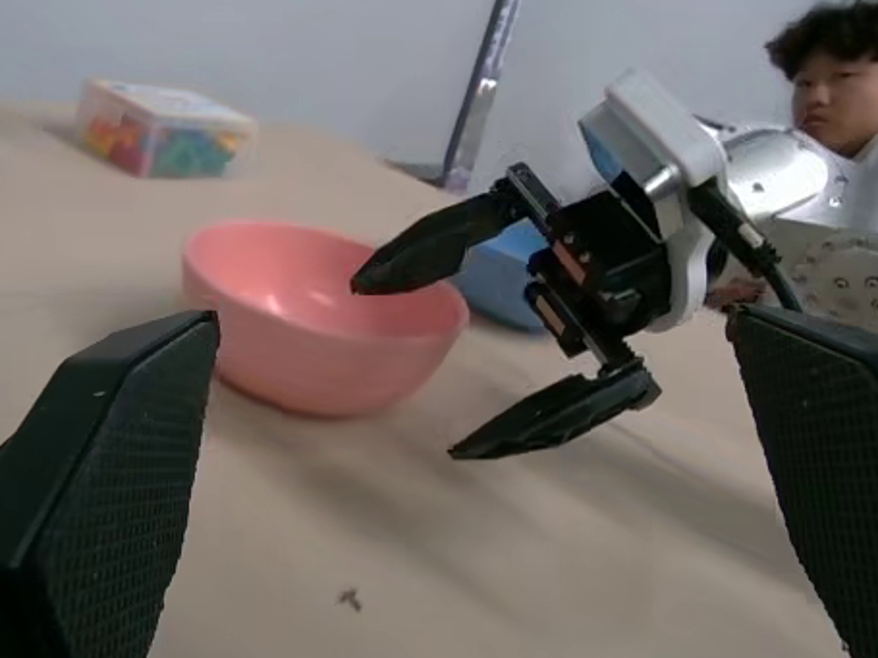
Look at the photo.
**Question:** Find the true width of the pink bowl.
**Answer:** approximately 11.1 centimetres

**Question:** Find the distance between the pink bowl and the camera.
**Answer:** approximately 28.9 centimetres

